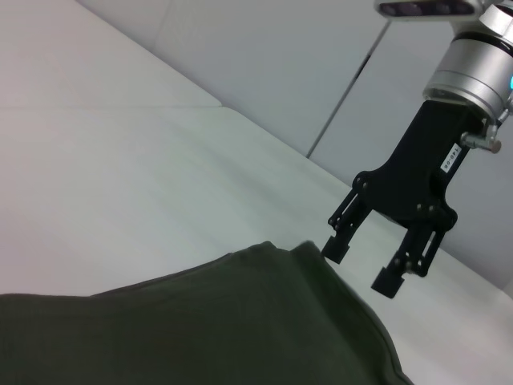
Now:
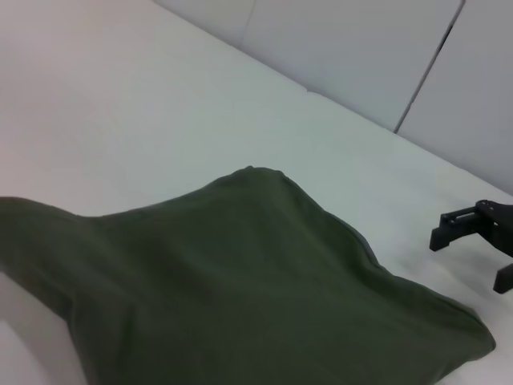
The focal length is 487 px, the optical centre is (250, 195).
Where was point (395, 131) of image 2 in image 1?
[307, 156]
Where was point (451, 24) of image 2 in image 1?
[369, 55]
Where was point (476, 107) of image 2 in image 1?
[387, 140]
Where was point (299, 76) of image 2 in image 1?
[214, 89]
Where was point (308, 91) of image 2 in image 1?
[222, 106]
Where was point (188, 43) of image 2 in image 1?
[92, 40]
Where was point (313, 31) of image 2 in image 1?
[231, 44]
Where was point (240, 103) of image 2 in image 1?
[149, 117]
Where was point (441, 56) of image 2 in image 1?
[357, 86]
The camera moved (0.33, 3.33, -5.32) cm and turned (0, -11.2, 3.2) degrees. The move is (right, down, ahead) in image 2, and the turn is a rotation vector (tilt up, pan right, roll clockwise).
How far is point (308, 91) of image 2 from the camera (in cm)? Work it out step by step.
In image 1: (222, 106)
Lens distortion: small
Without the rotation = (222, 106) rotated by (0, 11.2, -3.2) degrees = (313, 104)
Parallax in y = 104 - 91 = 13 px
Pixels from centre = 104 - 195 = -91 px
Depth = (focal length * move down - pixels from centre * move ahead) / parallax = (487 * 3.33 - (-91) * (-5.32)) / 13 = (1621.71 - 484.12) / 13 = 1137.59 / 13 = 87.5 cm
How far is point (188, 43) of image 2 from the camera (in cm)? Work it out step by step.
In image 1: (92, 40)
Lens distortion: small
Without the rotation = (92, 40) rotated by (0, 11.2, -3.2) degrees = (184, 53)
Parallax in y = 53 - 43 = 10 px
Pixels from centre = 53 - 195 = -142 px
Depth = (focal length * move down - pixels from centre * move ahead) / parallax = (487 * 3.33 - (-142) * (-5.32)) / 10 = (1621.71 - 755.44) / 10 = 866.27 / 10 = 86.6 cm
